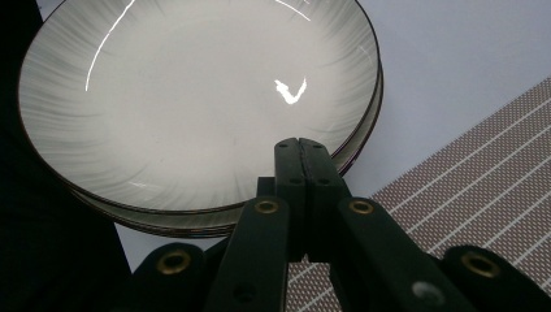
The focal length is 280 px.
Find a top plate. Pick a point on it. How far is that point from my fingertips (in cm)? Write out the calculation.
Where the fingertips would meet: pixel (297, 172), depth ≈ 11.2 cm
Top plate: pixel (169, 85), depth ≈ 18.4 cm
Forward = object depth − fingertip depth = 18.4 − 11.2 = 7.2 cm
Right of the fingertips ≈ -7.8 cm
Down from the fingertips ≈ -5.3 cm
Distance = √(forward² + right² + down²) = √(7.2² + (-7.8)² + (-5.3)²) = 11.9 cm
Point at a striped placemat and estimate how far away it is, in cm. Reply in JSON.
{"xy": [471, 198], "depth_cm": 14.8}
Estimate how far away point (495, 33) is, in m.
0.213
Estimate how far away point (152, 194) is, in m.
0.141
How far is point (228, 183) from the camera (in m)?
0.150
